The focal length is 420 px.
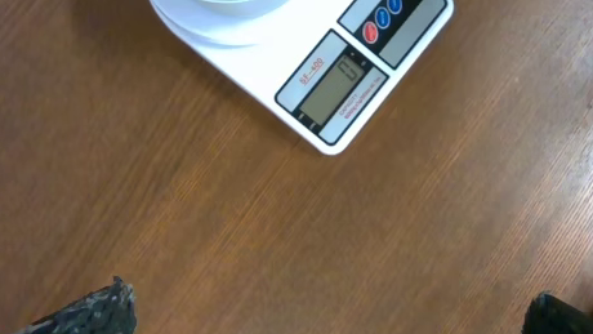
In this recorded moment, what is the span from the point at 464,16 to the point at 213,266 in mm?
271

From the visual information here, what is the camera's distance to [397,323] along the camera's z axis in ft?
0.98

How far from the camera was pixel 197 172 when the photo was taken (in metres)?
0.32

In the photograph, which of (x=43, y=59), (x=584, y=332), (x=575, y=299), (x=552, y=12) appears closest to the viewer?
(x=584, y=332)

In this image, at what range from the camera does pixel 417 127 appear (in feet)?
1.02

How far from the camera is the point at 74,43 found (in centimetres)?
34.3

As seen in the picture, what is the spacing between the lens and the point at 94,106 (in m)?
0.34

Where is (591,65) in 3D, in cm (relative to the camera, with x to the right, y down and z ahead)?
(22.9, -7.9, 30.3)

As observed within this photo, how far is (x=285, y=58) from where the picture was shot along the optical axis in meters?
0.30

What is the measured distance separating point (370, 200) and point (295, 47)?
4.89 inches

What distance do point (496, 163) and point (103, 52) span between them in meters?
0.32

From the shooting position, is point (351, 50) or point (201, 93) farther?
point (201, 93)

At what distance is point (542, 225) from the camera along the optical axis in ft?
0.97

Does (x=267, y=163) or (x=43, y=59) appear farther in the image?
(x=43, y=59)

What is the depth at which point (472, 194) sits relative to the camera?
302 mm

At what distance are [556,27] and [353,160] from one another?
19.1cm

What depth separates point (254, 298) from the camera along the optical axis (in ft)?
1.01

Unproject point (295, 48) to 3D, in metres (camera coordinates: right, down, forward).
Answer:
(0.000, -0.085, 0.302)

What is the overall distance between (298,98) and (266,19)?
0.06m

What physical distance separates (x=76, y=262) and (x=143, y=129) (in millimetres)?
109

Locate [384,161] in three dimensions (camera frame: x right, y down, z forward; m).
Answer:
(0.067, -0.004, 0.310)

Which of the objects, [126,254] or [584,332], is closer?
[584,332]

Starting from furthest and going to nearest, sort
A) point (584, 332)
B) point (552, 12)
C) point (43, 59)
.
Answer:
1. point (43, 59)
2. point (552, 12)
3. point (584, 332)
